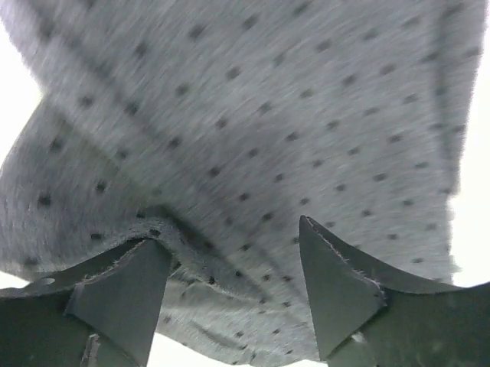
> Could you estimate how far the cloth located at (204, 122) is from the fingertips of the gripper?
52 millimeters
